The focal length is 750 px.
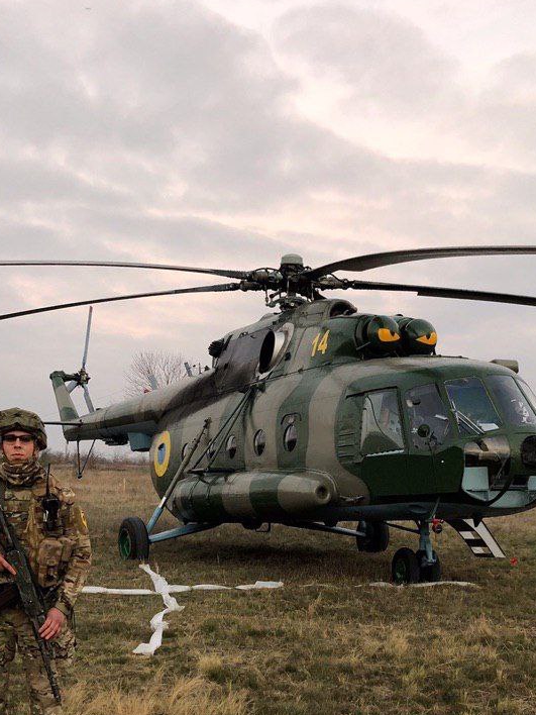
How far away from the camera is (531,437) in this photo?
9.65 m

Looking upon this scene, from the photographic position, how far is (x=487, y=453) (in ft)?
31.0

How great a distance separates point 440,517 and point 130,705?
6042 millimetres

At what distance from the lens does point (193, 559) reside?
45.5 ft

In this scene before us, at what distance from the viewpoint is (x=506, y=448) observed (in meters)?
9.49

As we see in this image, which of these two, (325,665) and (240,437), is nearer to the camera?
(325,665)

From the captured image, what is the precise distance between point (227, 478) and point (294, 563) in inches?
84.9

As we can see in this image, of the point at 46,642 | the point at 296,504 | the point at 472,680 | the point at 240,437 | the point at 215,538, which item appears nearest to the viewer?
the point at 46,642

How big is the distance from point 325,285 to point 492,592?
5.84 m

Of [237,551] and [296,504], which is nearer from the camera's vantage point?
[296,504]

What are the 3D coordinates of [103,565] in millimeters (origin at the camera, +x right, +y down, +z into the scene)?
(-2882, 3647, 12929)

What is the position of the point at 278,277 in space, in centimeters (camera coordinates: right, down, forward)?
(18, -132, 1297)

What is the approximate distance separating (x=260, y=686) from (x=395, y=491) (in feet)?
14.4

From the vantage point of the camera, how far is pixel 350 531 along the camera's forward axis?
13.8 meters

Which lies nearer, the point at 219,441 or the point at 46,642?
the point at 46,642

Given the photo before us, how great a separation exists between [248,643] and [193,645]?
586 millimetres

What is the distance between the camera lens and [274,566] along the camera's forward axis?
1302 cm

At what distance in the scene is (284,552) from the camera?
14679 millimetres

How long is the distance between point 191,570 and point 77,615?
13.4 ft

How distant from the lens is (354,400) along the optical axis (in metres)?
10.7

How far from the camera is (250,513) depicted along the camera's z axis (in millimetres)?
11874

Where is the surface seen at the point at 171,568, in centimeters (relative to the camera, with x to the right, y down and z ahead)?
(-168, 367, 1278)

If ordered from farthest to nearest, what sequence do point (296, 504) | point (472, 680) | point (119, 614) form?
1. point (296, 504)
2. point (119, 614)
3. point (472, 680)
